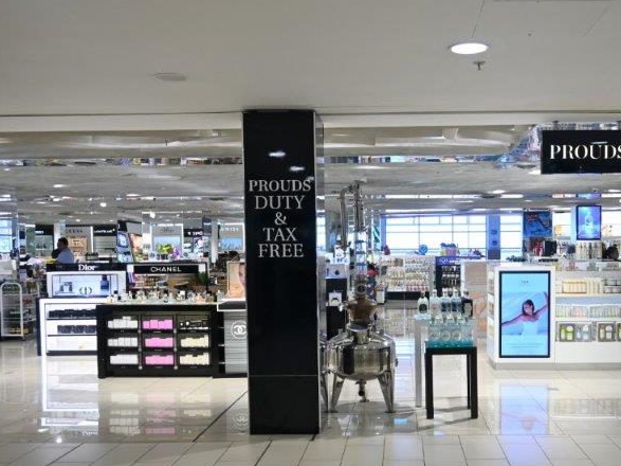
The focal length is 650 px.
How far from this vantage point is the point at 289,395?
6065 millimetres

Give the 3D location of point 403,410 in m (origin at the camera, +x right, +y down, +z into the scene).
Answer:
(0.97, 1.86, 6.64)

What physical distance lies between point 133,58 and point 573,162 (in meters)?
4.20

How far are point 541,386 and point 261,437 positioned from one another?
3578mm

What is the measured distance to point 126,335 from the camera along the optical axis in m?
9.27

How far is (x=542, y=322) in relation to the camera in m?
8.53

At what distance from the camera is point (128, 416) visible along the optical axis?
697 cm

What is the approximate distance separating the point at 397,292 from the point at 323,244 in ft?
41.4

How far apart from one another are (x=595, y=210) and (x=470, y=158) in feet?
27.9

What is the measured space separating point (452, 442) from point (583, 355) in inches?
154

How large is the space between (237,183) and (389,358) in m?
8.24

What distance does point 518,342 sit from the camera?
8.56 meters

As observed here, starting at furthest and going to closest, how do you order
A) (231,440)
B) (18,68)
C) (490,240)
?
(490,240) > (231,440) > (18,68)

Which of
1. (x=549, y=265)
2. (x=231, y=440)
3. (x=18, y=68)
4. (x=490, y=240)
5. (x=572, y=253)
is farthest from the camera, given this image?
(x=490, y=240)

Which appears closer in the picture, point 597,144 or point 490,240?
point 597,144

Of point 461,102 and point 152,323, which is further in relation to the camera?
point 152,323

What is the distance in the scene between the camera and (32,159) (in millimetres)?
10132

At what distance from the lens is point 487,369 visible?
8.73 metres

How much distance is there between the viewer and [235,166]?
11241 millimetres

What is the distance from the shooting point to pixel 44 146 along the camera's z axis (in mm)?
8916

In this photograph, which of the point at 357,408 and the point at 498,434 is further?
the point at 357,408

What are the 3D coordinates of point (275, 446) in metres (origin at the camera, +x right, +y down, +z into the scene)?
(-0.30, 1.86, 5.65)

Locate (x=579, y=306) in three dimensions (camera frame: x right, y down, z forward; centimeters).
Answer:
(368, 100, 848)
